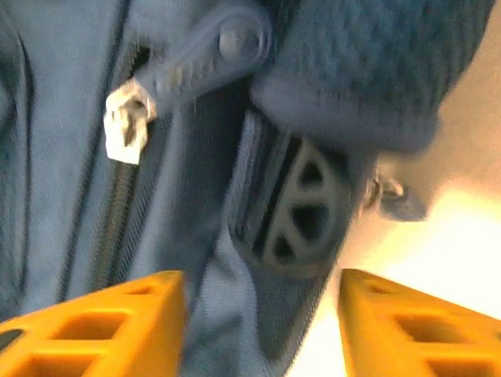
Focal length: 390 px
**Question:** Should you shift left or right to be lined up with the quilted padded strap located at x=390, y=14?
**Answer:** Right

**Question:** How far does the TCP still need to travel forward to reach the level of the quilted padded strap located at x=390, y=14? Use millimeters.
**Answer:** 8 millimeters

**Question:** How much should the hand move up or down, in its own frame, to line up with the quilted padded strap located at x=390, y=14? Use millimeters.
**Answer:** Up: 62 millimeters

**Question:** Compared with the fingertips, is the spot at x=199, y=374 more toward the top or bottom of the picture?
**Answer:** Bottom

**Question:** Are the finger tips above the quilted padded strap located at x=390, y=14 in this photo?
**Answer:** No

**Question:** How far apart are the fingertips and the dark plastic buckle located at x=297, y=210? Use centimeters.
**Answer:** 2.3 centimeters

